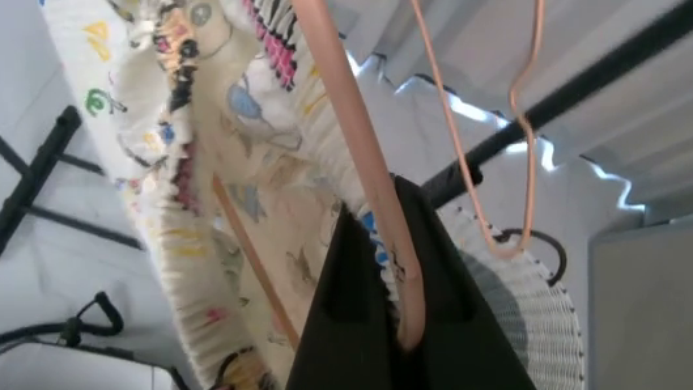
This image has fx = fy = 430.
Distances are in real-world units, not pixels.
Point (692, 229) to point (50, 296), how far? A rough figure will do. Don't use digits.
six feet
Please determine how far apart point (650, 220) and point (625, 90) are. A rough figure will do. Don't use digits.
two feet
From this vantage point, how far off is point (625, 90)? A rough figure will do. Don't use digits.
four feet
From the camera's point of view, is point (38, 70) or point (650, 220) farther away?
point (650, 220)
Which is nearest the camera out of point (50, 296) and point (629, 174)?
point (50, 296)
